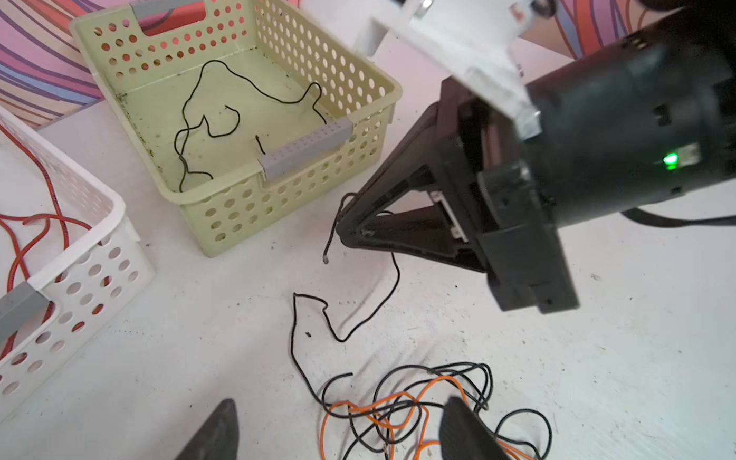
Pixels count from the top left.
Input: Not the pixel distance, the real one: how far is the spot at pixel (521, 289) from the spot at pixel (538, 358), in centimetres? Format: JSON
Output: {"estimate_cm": 16.5}
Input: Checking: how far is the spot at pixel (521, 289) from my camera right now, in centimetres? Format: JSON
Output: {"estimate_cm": 13.5}
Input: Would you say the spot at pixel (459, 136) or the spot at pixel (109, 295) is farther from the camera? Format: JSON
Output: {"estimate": "spot at pixel (109, 295)"}
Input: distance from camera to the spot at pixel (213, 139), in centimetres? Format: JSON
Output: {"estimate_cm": 36.7}
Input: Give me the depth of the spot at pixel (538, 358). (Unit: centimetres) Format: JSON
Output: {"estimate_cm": 27.0}
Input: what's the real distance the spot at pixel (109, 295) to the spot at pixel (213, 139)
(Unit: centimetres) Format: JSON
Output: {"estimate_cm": 18.7}
